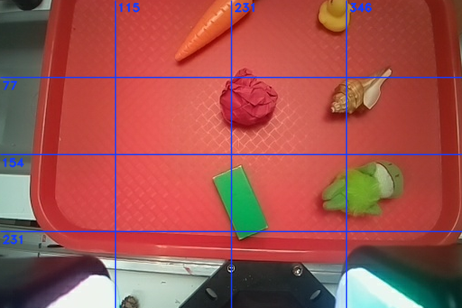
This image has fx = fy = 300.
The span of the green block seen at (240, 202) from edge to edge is 3.1 centimeters.
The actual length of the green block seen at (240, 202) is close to 6.6 centimeters.
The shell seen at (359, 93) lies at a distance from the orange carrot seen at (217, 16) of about 16.1 centimeters.
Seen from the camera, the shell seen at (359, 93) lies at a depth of 28.3 centimeters.
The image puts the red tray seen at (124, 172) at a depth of 30.6 centimeters.
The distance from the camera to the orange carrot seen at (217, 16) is 30.1 centimeters.
